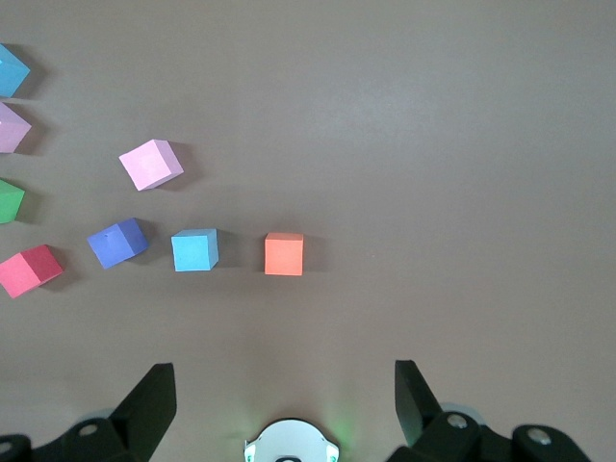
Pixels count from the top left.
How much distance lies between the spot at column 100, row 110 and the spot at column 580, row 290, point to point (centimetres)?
around 91 centimetres
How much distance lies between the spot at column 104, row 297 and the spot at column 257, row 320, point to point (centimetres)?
around 29 centimetres
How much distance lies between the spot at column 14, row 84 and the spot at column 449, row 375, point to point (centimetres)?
around 93 centimetres
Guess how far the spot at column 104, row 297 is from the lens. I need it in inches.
around 27 inches
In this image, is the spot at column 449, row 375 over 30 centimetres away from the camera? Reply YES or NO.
YES
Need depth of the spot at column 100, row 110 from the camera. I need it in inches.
around 25 inches
